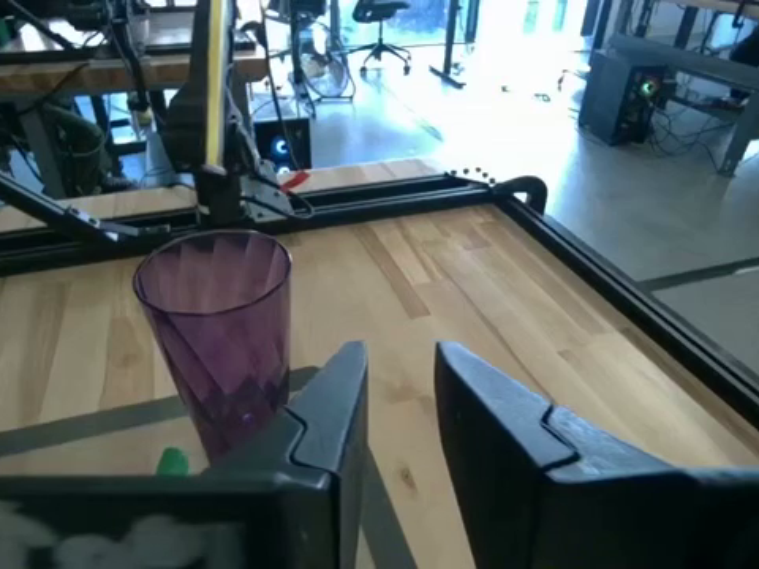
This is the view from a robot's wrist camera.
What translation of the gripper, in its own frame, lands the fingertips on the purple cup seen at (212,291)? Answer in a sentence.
Measured from the fingertips in the end effector's frame, the purple cup seen at (212,291) lies 0.110 m left, 0.070 m down and 0.220 m forward.
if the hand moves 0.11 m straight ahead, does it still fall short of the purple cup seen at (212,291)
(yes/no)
Yes
